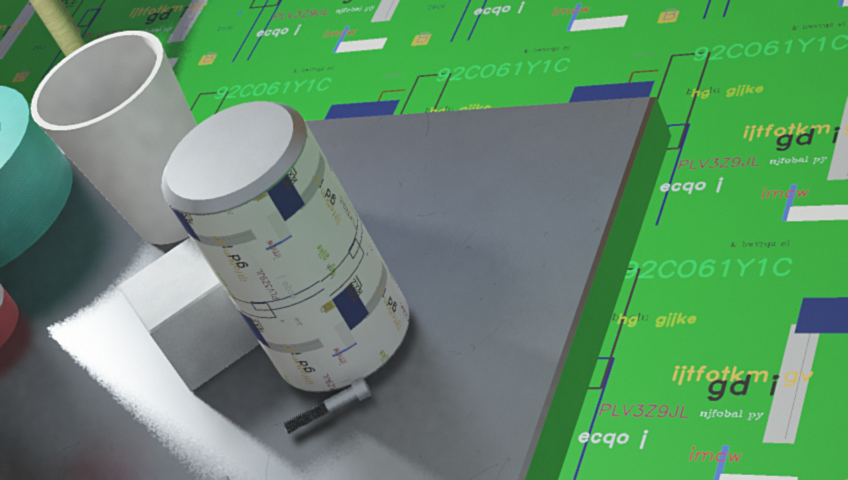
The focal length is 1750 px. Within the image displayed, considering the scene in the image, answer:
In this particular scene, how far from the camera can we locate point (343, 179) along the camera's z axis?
34.86 inches

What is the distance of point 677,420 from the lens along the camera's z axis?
1605 mm

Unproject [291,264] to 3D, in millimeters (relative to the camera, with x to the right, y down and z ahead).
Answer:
(-55, 10, 723)

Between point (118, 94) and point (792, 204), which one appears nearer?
point (118, 94)

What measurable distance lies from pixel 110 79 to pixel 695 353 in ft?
2.897

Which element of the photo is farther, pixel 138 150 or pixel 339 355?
pixel 138 150

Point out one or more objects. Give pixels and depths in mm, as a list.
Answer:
- block [189,314]: 792 mm
- can [287,245]: 717 mm

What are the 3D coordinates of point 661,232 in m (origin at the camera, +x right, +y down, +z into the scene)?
(0.242, -0.008, 1.787)

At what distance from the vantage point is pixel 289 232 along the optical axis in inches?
28.13

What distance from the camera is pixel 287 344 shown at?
755 millimetres

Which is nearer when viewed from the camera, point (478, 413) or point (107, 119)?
point (478, 413)

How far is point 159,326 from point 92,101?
0.165 metres

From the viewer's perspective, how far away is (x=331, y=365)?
2.499 ft

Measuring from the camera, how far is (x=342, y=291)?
2.435 feet

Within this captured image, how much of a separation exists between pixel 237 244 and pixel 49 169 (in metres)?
0.277

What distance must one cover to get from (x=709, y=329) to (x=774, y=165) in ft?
0.729

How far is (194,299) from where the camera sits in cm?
79.1

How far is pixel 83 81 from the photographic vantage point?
89.5 cm
